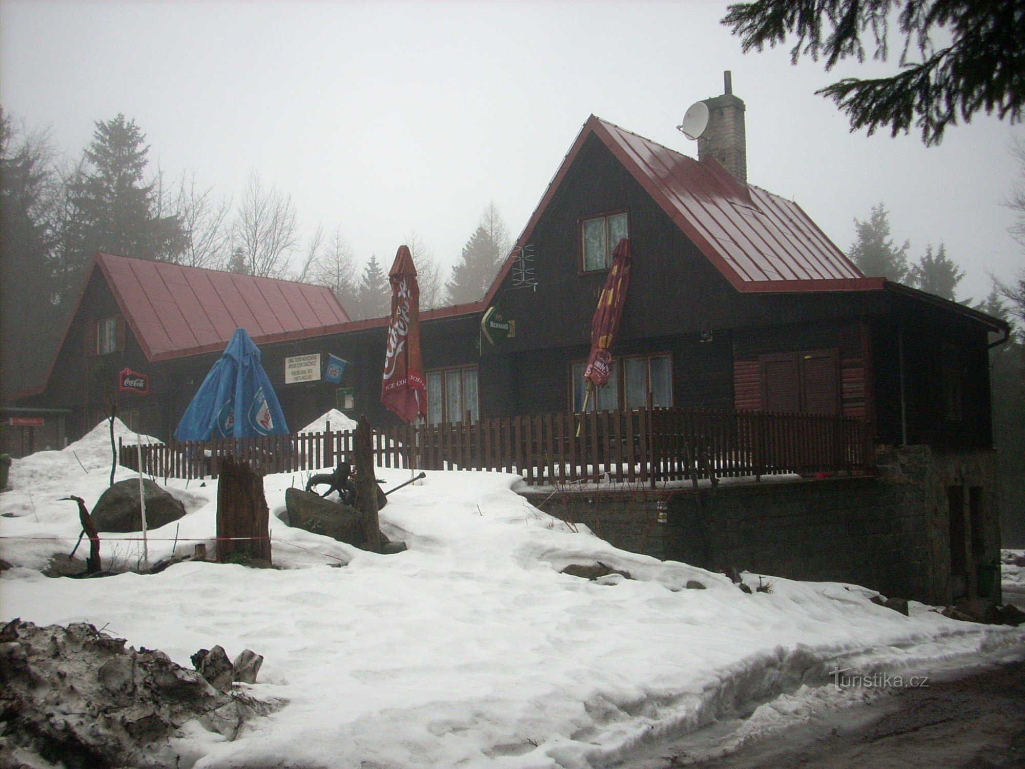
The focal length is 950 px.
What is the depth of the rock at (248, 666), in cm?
543.4
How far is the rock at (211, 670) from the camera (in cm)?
512.9
